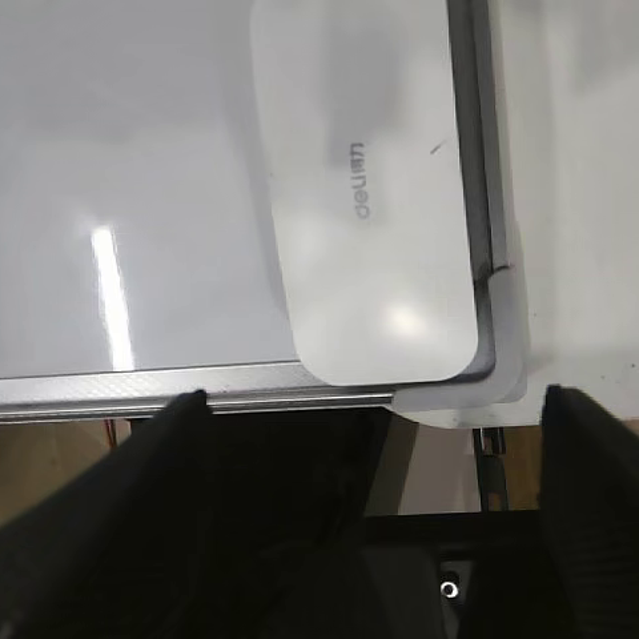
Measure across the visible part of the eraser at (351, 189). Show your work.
Actual size ≈ 6.0 cm
Edge pixels: (269, 197), (462, 180)
Size in the image = √((462 - 269)² + (197 - 180)²) = 194 px
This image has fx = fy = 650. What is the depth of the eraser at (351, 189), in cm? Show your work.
Distance from the camera = focal length × actual size / size in the image = 650 × 6.0 / 194 = 20.1 cm
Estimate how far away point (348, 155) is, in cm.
19.5
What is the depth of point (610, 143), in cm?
22.2
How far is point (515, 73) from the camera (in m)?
0.222
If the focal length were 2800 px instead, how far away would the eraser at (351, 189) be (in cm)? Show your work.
Distance from the camera = focal length × actual size / size in the image = 2800 × 6.0 / 194 = 86.6 cm
